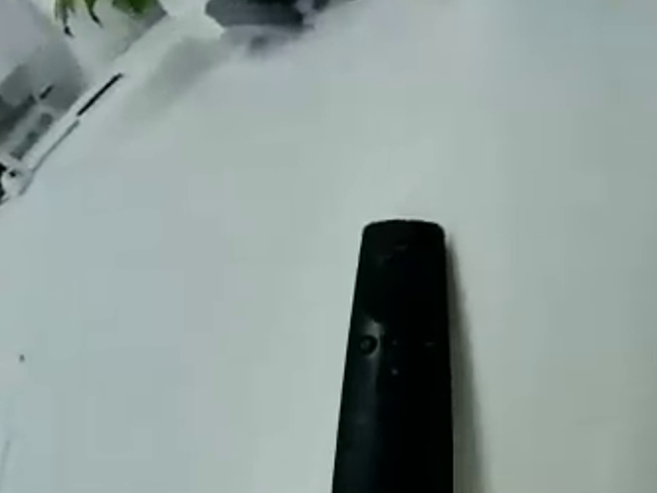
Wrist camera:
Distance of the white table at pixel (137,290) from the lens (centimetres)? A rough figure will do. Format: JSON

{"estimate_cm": 27}

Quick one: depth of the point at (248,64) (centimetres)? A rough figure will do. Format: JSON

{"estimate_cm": 43}

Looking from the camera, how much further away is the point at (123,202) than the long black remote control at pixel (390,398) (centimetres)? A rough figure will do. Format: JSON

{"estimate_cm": 24}

